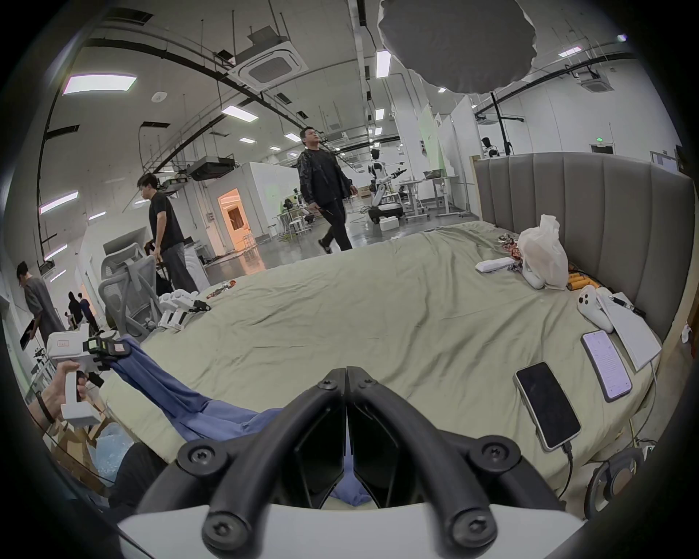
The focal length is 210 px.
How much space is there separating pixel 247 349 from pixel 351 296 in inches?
14.05

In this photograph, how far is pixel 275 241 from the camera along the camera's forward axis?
20.220 ft

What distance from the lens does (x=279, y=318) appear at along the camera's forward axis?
2.112 feet

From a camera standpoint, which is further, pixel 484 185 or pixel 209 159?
pixel 209 159

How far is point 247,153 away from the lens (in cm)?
627.4

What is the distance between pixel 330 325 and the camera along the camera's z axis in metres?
0.54

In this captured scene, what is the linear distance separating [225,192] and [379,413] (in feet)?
27.78

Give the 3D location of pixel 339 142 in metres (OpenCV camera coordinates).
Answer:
(-0.380, -5.113, 6.590)

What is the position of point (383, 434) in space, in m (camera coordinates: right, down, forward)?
(0.013, 0.059, 0.063)

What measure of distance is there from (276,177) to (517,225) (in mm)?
8119

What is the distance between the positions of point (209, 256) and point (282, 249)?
4082 millimetres

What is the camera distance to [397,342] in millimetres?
417

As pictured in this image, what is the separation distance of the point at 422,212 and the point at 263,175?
18.833 feet

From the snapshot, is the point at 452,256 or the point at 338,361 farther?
the point at 452,256

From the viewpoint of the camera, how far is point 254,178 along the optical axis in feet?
20.05

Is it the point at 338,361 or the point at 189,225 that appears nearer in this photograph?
the point at 338,361

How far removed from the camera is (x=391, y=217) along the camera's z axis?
3.61 meters

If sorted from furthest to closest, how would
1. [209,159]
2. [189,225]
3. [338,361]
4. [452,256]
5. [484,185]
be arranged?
[189,225] > [209,159] > [484,185] > [452,256] > [338,361]

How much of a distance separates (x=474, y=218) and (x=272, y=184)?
682.2 cm

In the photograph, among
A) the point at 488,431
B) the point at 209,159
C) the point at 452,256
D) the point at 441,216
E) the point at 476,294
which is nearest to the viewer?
the point at 488,431

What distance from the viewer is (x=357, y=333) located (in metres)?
0.48

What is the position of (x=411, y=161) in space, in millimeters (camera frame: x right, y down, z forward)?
(1707, -3303, 4987)

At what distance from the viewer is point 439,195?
14.298 ft
